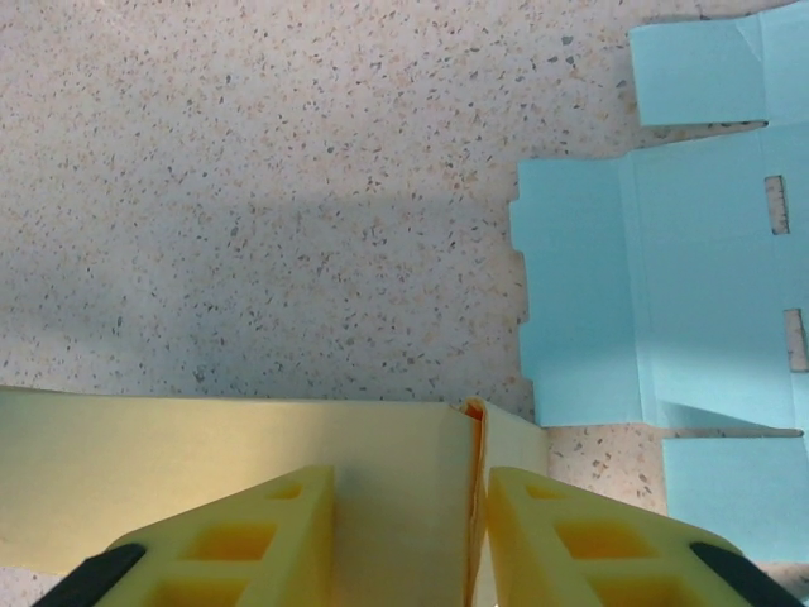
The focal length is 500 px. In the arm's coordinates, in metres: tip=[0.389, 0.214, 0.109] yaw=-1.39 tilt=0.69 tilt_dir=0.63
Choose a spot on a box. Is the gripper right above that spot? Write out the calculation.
Box: pixel (228, 462)
Going straight down, the gripper lands at: (413, 492)
Error right in the image ~ -0.041 m
Error up in the image ~ 0.003 m
Image right, in the arm's axes = (cos(yaw), sin(yaw)) = (cos(-1.39), sin(-1.39)) = (0.180, -0.984)
Image up, in the arm's axes = (-sin(yaw), cos(yaw)) = (0.984, 0.180)
Move = error right * image right + error up * image up = -0.041 * (0.180, -0.984) + 0.003 * (0.984, 0.180) = (-0.004, 0.041) m
New position = tip + move = (0.389, 0.214) + (-0.004, 0.041) = (0.385, 0.255) m
Length of the move = sqrt((-0.004)**2 + 0.041**2) = 0.041 m
Lined up (within 0.02 m)? 0.041 >= 0.02, so no
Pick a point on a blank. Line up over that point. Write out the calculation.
Blank: pixel (657, 291)
Going straight down, the gripper lands at: (413, 492)
Error right in the image ~ 0.057 m
Error up in the image ~ 0.052 m
Image right, in the arm's axes = (cos(yaw), sin(yaw)) = (cos(-1.39), sin(-1.39)) = (0.180, -0.984)
Image up, in the arm's axes = (-sin(yaw), cos(yaw)) = (0.984, 0.180)
Move = error right * image right + error up * image up = 0.057 * (0.180, -0.984) + 0.052 * (0.984, 0.180) = (0.061, -0.047) m
New position = tip + move = (0.389, 0.214) + (0.061, -0.047) = (0.450, 0.167) m
Length of the move = sqrt(0.061**2 + (-0.047)**2) = 0.077 m
Already lined up (within 0.02 m)? 0.077 >= 0.02, so no
